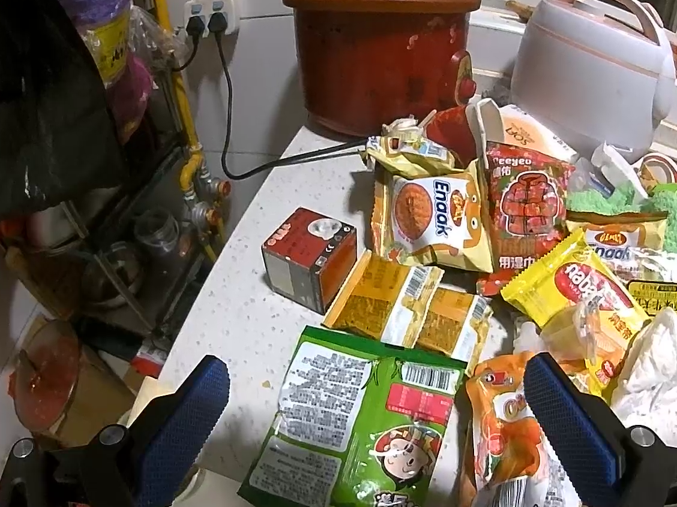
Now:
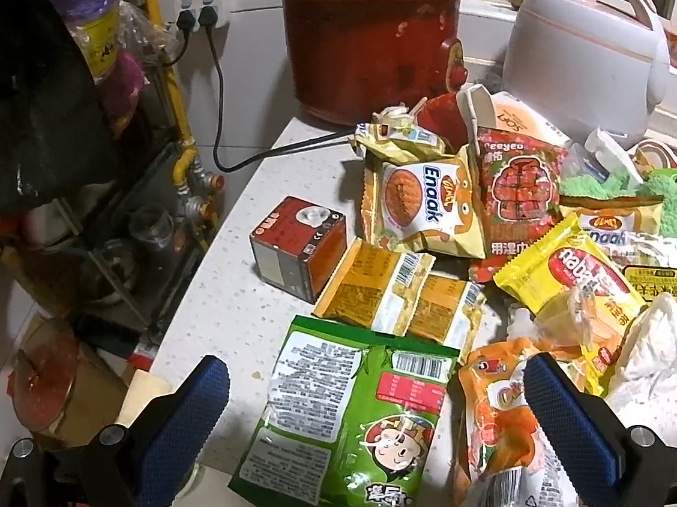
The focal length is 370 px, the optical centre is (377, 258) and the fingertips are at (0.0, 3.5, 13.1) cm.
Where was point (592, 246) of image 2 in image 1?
[597, 261]
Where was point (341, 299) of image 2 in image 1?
[350, 311]
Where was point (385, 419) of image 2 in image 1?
[394, 429]
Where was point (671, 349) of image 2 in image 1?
[673, 363]
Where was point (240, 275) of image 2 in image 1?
[249, 284]
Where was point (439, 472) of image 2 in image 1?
[446, 481]
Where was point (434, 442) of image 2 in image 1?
[442, 452]
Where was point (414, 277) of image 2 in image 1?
[423, 290]
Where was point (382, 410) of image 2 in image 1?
[391, 421]
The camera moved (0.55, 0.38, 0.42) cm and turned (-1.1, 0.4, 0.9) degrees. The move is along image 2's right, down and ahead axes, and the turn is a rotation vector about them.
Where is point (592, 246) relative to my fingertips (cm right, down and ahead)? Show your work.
Match in image 1: (597, 261)
Lens distortion: too large to triangulate
Estimated depth ~ 23.2 cm
Right of the camera ~ 15.3 cm
Down from the camera ~ -0.9 cm
Offset = (right, down, depth) - fingertips = (15.3, -0.9, 23.2) - (0.0, 3.5, 13.1) = (15.3, -4.4, 10.1) cm
If I closed now, would that point be between the fingertips? no
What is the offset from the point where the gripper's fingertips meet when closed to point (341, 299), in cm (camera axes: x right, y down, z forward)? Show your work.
Match in image 1: (350, 311)
Lens distortion: small
Without the rotation = (350, 311) rotated by (1.1, -0.4, -0.9) degrees = (348, 304)
Parallax in x = 348 - 341 = 7 px, too small to triangulate
Estimated depth ~ 26.1 cm
Right of the camera = (x - centre x) * depth / focal length = (341 - 377) * 26.1 / 370 = -2.5 cm
Down from the camera = (y - centre y) * depth / focal length = (299 - 258) * 26.1 / 370 = 2.9 cm
Offset = (right, down, depth) - fingertips = (-2.5, 2.9, 26.1) - (0.0, 3.5, 13.1) = (-2.5, -0.6, 13.0) cm
If I closed now, would that point be between the fingertips? no
